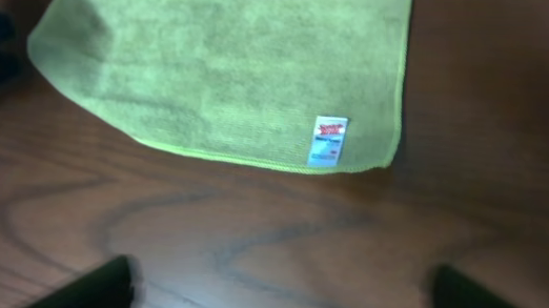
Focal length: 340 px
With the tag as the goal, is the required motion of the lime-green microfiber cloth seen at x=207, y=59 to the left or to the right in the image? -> right
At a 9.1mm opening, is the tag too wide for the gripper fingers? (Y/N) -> Y
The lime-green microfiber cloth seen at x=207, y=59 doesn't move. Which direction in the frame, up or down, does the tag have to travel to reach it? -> up
